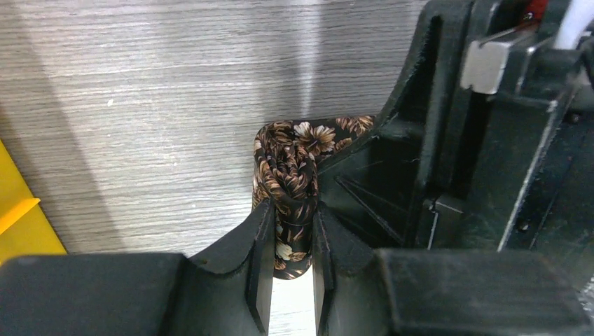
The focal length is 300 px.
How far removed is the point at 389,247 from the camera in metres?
0.127

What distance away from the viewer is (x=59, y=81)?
147mm

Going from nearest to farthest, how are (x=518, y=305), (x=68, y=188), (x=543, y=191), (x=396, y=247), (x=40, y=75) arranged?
(x=518, y=305) < (x=543, y=191) < (x=396, y=247) < (x=40, y=75) < (x=68, y=188)

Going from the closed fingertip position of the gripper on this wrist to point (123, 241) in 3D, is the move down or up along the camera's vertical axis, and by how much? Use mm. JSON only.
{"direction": "down", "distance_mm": 29}

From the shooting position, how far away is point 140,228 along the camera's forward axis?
192mm

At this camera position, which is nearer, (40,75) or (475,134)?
(475,134)

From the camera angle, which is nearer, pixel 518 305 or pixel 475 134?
pixel 518 305

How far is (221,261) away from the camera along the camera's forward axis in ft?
0.242

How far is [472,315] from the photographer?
0.030m

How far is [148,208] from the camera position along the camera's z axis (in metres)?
0.185

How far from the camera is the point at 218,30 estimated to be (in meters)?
0.146

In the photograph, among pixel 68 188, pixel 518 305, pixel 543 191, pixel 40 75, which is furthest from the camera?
pixel 68 188

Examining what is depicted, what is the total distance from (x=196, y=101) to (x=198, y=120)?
0.010m

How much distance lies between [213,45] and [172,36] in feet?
0.063

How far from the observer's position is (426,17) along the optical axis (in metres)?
0.074

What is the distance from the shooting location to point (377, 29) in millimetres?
154

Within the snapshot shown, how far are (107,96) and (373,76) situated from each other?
0.139m

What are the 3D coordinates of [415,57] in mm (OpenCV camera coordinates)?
(31, -30, 80)

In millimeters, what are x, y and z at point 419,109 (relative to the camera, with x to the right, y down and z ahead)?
(37, -18, 91)

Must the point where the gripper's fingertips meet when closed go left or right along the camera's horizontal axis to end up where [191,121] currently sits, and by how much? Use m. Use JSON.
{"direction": "left", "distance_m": 0.055}

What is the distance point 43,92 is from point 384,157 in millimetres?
166

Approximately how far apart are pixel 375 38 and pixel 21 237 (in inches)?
8.21

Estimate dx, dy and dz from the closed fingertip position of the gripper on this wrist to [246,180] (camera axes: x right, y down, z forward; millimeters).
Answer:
(-28, -11, 36)

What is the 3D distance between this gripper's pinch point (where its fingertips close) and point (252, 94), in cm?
6.3

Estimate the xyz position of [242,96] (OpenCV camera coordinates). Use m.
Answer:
(-0.029, -0.039, 0.162)

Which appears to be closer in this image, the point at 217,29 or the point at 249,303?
the point at 249,303

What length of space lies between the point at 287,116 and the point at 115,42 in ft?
0.298
